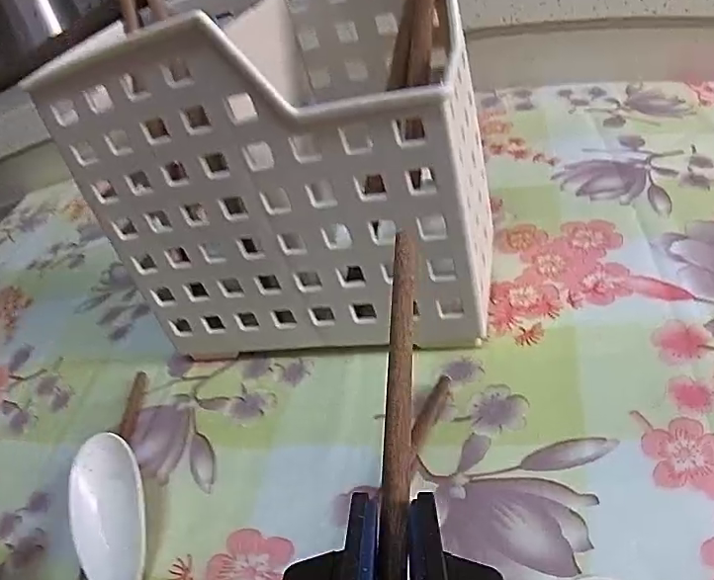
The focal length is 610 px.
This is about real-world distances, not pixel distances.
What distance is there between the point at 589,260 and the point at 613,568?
0.488ft

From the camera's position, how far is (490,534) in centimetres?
17.4

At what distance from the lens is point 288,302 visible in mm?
240

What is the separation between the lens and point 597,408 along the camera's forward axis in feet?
0.652

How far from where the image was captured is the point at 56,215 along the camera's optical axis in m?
0.508

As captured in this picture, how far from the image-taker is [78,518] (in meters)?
0.197

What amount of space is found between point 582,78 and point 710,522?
1.182 feet

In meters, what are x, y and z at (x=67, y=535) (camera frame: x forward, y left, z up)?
(0.216, 0.120, -0.096)

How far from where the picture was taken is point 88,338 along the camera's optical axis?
1.067 feet

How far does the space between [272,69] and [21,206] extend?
0.476 m

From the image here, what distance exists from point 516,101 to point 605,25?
8.9 cm

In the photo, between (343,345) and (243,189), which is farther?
(343,345)

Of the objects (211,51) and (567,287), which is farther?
(567,287)

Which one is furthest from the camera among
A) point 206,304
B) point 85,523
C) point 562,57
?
point 562,57

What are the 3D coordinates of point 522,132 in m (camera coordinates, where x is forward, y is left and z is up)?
(0.380, -0.106, 0.104)

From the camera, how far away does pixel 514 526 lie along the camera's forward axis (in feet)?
0.569

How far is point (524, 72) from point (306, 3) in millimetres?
246

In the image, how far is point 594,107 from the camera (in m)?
0.389

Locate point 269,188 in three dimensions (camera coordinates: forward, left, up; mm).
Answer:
(205, 30, 35)

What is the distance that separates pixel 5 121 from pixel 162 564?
0.510m

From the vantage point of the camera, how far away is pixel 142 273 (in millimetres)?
245

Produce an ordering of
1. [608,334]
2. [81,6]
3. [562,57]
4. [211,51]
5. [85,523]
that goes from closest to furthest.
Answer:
[211,51] < [85,523] < [608,334] < [562,57] < [81,6]

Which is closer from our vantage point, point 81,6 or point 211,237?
point 211,237
